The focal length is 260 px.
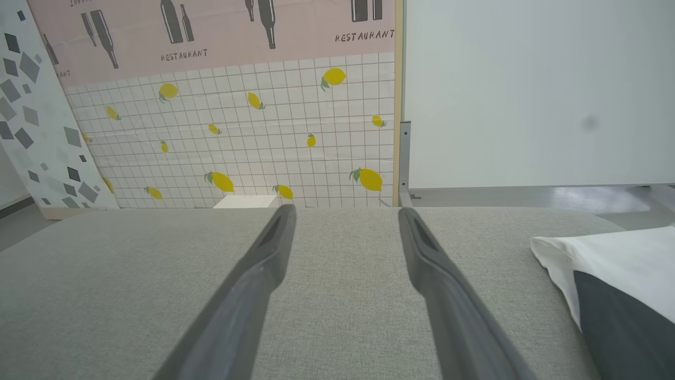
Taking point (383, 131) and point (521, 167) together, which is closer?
point (383, 131)

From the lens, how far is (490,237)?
34.7 cm

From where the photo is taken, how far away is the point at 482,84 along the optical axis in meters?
0.872

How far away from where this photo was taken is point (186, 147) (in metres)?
0.943

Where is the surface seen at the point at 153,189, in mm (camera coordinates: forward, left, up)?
(1052, 751, -6)

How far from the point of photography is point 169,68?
825 millimetres

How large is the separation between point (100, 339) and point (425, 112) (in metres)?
0.979

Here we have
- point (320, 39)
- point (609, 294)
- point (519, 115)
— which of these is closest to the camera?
point (609, 294)

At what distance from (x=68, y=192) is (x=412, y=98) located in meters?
1.522

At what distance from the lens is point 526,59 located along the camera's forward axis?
32.38 inches

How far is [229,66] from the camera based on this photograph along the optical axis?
0.798 metres

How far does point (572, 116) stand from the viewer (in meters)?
0.874

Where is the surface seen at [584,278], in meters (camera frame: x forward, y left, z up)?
(0.229, -0.226, -0.083)

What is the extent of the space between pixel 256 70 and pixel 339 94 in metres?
0.269

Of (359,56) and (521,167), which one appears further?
(521,167)

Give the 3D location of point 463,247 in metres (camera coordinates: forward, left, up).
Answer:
(0.328, -0.160, -0.075)

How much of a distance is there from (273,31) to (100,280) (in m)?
0.715

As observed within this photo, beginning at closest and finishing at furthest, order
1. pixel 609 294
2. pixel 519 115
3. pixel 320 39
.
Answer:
pixel 609 294 → pixel 320 39 → pixel 519 115

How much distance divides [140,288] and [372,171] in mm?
695

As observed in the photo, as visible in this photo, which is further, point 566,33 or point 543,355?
point 566,33

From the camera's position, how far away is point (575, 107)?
0.863 metres

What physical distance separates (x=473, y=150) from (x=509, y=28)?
400mm

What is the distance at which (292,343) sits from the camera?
0.227 m
